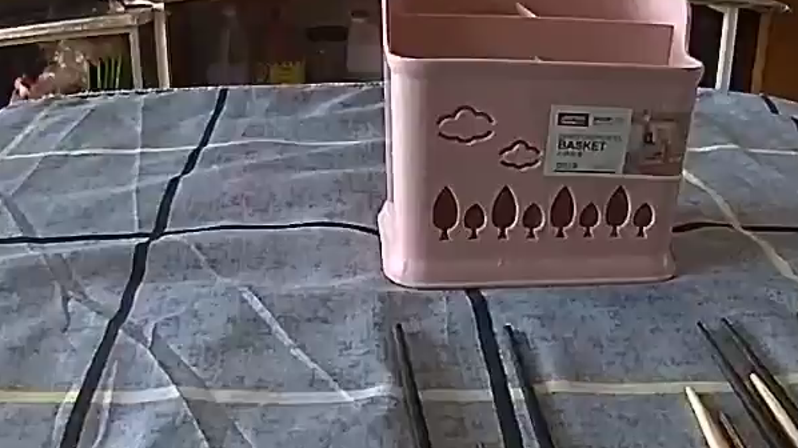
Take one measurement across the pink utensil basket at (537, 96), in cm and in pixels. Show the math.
Physical span ≈ 14.2 cm
Opposite edges: (387, 127), (688, 130)
Span in the image = √((688 - 387)² + (130 - 127)²) = 301 px
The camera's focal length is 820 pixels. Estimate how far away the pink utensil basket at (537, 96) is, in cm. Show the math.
Depth = focal length × physical span / span in the image = 820 × 14.2 / 301 = 38.7 cm
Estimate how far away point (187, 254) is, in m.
0.40
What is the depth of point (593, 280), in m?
0.40
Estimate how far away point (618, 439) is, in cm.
29.1
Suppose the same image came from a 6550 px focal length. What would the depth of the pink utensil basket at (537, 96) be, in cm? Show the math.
Depth = focal length × physical span / span in the image = 6550 × 14.2 / 301 = 309.0 cm
